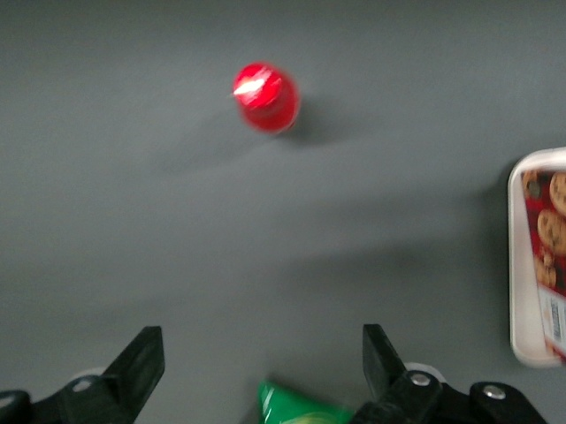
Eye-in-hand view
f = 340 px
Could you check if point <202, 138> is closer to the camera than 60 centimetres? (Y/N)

Y.

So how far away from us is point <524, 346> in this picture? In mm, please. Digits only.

442

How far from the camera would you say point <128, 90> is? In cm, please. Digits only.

41.6

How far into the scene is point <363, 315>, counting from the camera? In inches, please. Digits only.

18.2

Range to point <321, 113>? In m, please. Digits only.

0.411

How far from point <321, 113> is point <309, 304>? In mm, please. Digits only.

248

